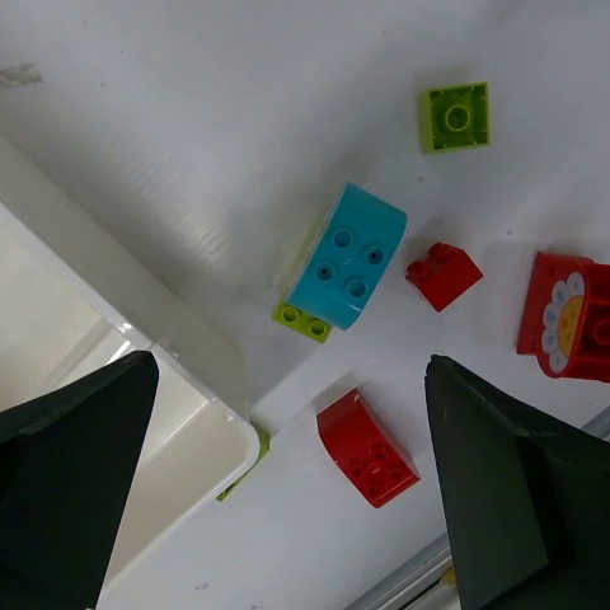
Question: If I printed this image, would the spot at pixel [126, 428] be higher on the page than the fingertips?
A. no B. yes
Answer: A. no

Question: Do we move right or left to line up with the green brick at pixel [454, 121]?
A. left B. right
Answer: B. right

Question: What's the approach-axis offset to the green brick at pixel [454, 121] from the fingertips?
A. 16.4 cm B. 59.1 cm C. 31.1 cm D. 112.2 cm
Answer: A. 16.4 cm

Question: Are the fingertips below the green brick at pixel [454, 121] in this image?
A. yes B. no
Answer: A. yes

